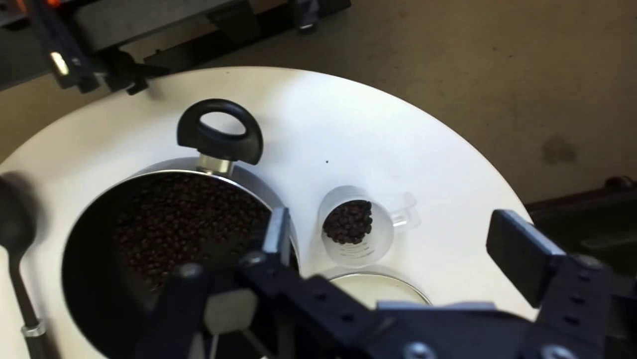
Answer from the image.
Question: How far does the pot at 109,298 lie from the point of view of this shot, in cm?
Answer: 45.5 centimetres

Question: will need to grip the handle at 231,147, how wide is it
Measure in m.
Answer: 0.080 metres

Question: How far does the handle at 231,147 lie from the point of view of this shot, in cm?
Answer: 35.6 centimetres

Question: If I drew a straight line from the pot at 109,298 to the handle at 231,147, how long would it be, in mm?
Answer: 269 millimetres

